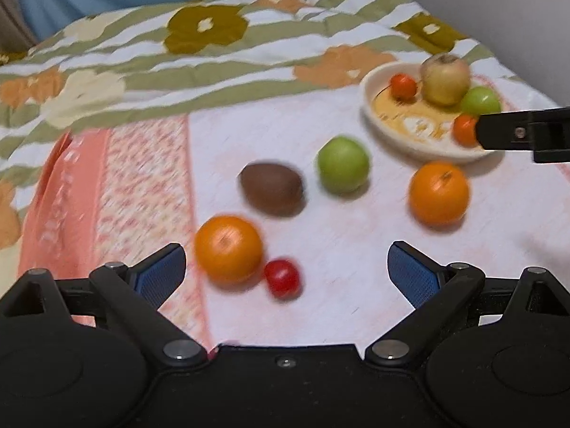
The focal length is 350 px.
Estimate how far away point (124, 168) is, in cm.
38.7
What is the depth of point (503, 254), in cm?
28.7
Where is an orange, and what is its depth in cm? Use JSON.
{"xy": [438, 192], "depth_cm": 29.3}
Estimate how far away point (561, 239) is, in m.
0.288
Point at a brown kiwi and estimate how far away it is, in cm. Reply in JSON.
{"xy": [272, 188], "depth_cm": 31.9}
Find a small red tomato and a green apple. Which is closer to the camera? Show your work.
Small red tomato: at (282, 277), depth: about 26.5 cm
Green apple: at (342, 164), depth: about 32.6 cm
Compare the depths: 26.5 < 32.6
Closer to the camera: small red tomato
